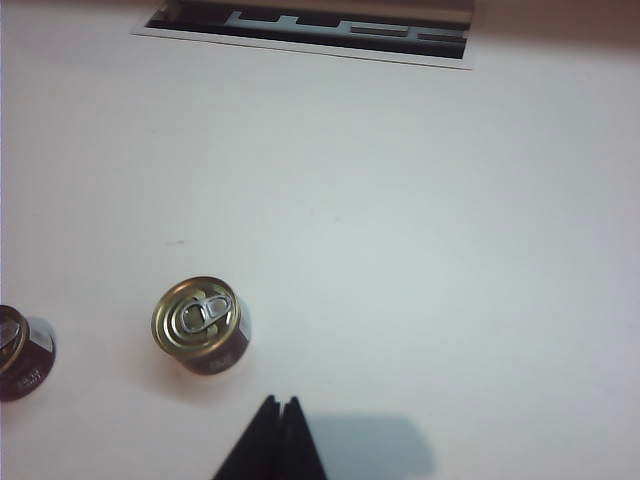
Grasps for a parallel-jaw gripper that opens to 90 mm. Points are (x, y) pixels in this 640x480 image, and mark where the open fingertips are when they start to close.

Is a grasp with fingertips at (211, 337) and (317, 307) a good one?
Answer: No

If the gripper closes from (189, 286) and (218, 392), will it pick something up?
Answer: Yes

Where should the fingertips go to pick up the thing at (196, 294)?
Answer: [[160, 373], [255, 297]]

